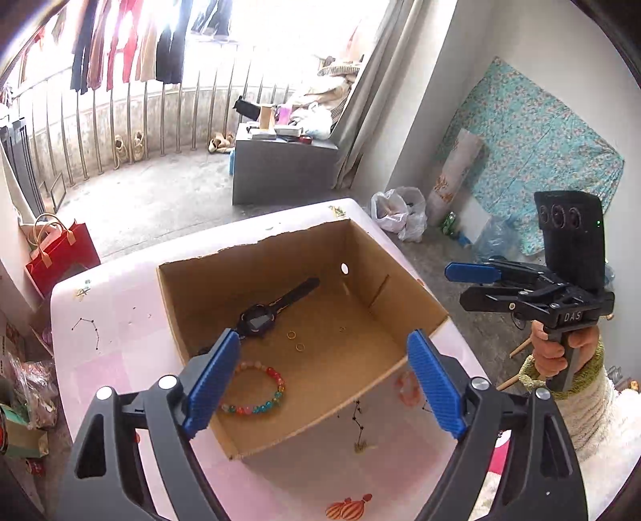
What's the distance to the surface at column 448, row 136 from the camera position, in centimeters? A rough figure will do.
167 cm
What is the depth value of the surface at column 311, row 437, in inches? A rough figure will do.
10 in
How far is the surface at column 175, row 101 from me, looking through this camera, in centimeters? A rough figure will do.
152 cm
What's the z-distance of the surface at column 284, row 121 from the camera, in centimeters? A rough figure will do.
139 cm
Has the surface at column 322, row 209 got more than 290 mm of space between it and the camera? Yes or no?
Yes
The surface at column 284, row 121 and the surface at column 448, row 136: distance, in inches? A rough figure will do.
53 in
